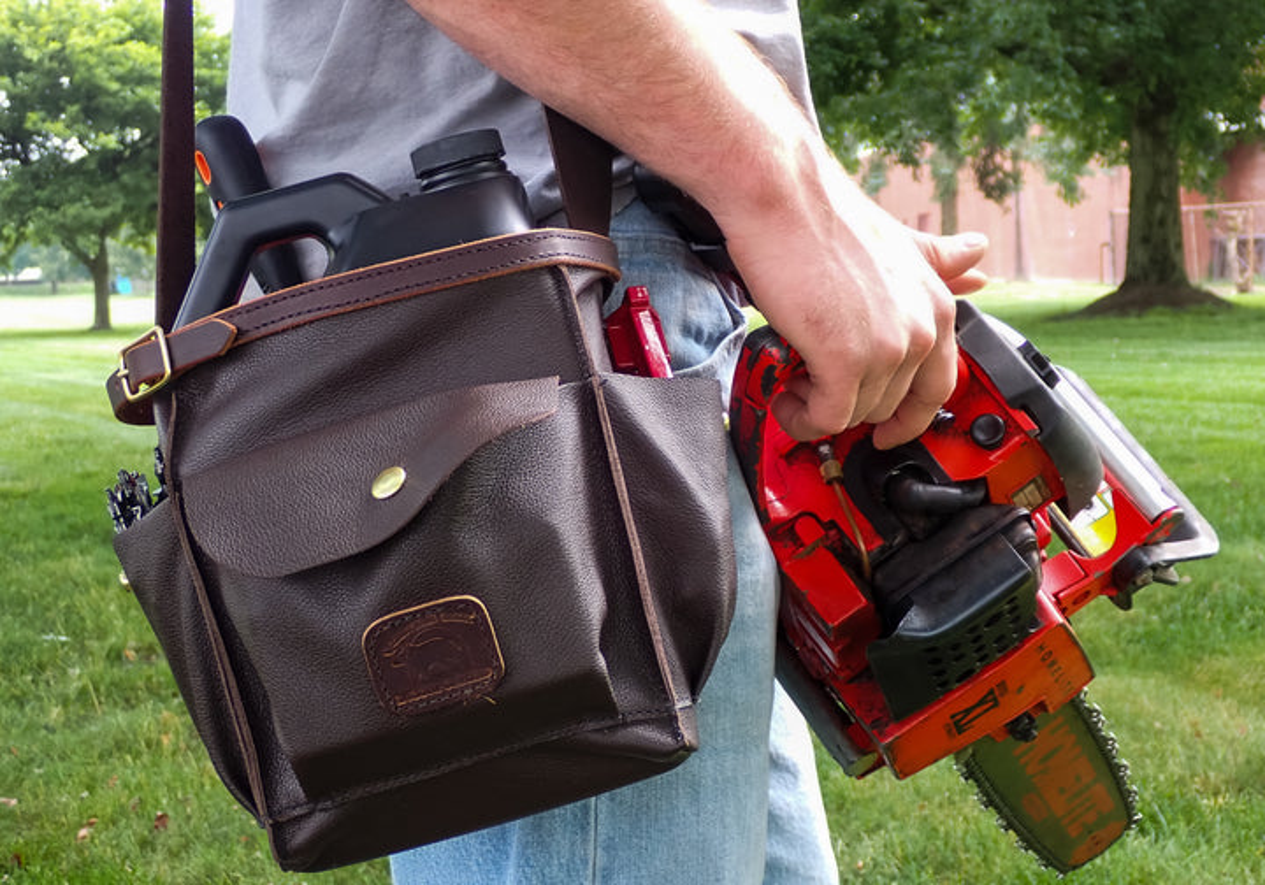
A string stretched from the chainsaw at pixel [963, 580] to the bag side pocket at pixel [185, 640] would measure 0.58 m.
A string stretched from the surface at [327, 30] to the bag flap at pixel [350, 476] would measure 0.35 m.
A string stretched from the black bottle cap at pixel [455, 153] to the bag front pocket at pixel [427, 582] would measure 0.27 m.
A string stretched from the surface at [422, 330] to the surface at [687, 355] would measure 0.23 m.
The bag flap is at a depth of 1.17 m.
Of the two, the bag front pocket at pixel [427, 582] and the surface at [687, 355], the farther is the surface at [687, 355].
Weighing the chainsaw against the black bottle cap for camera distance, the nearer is the black bottle cap.
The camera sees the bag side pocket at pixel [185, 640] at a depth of 1.22 m.
